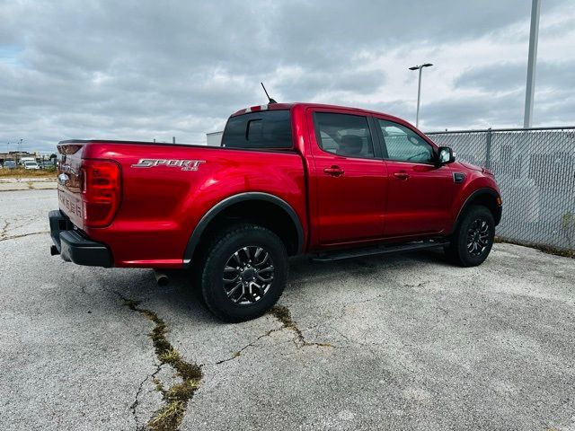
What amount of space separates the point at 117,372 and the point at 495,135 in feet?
23.5

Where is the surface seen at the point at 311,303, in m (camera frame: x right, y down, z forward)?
(0.23, 0.84, 3.95)

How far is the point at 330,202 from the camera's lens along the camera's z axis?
386cm

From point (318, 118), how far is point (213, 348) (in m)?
2.31

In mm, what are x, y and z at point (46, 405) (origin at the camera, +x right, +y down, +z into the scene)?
(-1354, 1067, 2322)

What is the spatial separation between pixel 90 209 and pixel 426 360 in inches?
100

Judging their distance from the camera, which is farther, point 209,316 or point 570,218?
point 570,218

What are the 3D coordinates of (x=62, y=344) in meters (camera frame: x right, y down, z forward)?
(-1.67, 0.96, 3.07)

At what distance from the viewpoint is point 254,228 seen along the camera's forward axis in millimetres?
3418

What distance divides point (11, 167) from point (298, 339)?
6234 centimetres

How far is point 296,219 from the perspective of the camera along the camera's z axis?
11.9 ft

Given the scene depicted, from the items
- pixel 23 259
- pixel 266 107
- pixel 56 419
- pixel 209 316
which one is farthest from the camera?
pixel 23 259

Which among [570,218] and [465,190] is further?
[570,218]

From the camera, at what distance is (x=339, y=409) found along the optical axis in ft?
7.57

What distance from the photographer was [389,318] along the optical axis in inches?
142

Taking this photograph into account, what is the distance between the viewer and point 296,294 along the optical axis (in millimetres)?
4199

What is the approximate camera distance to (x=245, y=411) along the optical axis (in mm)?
2291

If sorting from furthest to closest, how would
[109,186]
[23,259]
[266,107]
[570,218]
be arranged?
[570,218] > [23,259] > [266,107] > [109,186]

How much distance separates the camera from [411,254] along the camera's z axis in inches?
234

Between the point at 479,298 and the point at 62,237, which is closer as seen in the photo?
the point at 62,237

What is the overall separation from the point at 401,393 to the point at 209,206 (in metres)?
1.84

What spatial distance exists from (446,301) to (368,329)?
1.12 m

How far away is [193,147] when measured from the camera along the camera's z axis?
3.11m
